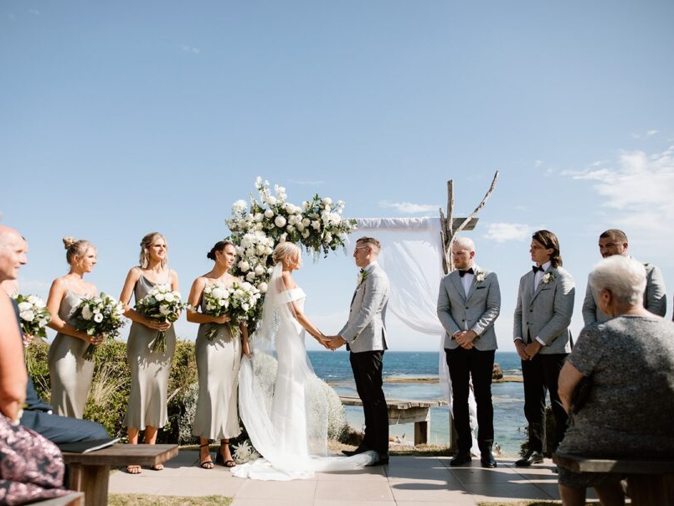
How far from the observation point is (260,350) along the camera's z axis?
600cm

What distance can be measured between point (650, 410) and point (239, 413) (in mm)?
4083

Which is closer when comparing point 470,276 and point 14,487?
point 14,487

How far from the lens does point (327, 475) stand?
18.0ft

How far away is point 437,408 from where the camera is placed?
32912 mm

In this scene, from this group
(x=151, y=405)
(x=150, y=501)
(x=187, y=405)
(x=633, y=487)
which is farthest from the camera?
(x=187, y=405)

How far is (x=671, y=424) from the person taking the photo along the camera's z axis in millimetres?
3114

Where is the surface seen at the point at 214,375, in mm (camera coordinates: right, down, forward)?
(-1268, 1271, 5793)

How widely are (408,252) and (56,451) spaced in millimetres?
5585

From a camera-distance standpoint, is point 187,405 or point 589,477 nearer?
point 589,477

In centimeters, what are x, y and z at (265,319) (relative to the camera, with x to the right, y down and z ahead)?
(-76, 71, 598)

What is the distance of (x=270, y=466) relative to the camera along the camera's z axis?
222 inches

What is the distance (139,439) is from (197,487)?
1.70 metres

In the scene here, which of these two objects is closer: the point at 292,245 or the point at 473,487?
the point at 473,487

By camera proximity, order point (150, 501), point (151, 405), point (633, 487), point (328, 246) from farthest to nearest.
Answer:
point (328, 246), point (151, 405), point (150, 501), point (633, 487)

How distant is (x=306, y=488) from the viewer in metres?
4.98

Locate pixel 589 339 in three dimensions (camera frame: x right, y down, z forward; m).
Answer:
(1.37, 0.47, 3.14)

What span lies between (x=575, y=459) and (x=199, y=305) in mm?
3990

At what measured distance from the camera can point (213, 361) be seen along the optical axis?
5.80 metres

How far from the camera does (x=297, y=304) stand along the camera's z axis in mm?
5979

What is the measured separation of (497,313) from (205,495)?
11.4 feet

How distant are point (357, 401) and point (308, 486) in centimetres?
709

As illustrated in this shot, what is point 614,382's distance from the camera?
10.1 ft
